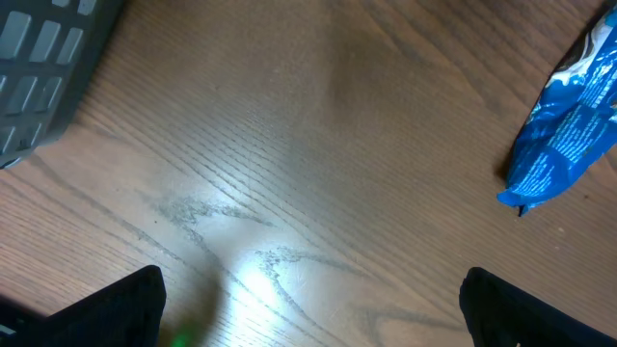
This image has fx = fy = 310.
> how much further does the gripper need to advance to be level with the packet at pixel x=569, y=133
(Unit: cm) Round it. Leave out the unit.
17
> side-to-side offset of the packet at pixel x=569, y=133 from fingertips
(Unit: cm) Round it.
right by 21
